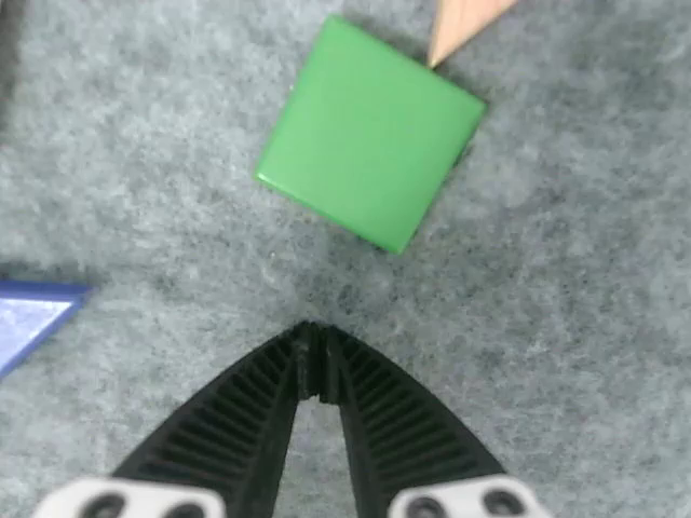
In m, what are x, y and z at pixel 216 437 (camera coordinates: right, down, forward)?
(-0.022, 0.033, 0.088)

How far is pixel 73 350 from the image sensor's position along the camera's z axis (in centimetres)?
11.5

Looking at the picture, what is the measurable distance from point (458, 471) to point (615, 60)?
0.286 ft

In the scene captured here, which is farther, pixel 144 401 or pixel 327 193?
pixel 144 401

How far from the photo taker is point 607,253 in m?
0.113

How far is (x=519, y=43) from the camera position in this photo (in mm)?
101

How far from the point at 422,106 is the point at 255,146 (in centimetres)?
3.6

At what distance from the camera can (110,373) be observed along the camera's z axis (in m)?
0.117

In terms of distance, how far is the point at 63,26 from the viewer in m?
0.097

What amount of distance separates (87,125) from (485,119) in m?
0.083

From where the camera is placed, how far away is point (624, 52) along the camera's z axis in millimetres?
102

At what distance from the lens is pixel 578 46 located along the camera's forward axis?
0.332ft

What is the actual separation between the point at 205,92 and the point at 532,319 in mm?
90

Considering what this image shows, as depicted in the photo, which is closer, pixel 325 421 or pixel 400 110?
pixel 400 110

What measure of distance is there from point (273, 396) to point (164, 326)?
0.034 m

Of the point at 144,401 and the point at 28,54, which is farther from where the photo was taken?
the point at 144,401

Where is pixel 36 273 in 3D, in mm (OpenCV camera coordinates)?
(-68, 5, 110)

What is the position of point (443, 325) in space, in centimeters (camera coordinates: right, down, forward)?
(2.5, 1.7, 11.6)

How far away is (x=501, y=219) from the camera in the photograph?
0.361 feet

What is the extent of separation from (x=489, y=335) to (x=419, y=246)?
0.028 m

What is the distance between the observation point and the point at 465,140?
3.81 inches
